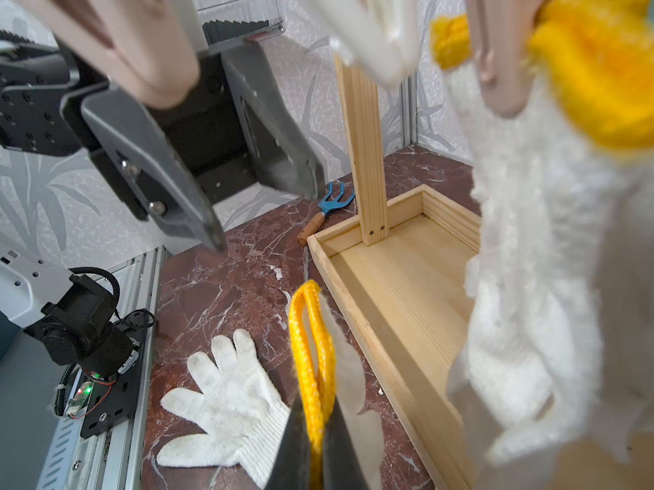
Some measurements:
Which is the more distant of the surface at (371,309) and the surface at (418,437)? surface at (371,309)
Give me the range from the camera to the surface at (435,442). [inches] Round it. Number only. 9
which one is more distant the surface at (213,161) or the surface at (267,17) surface at (267,17)
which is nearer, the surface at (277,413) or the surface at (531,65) surface at (531,65)
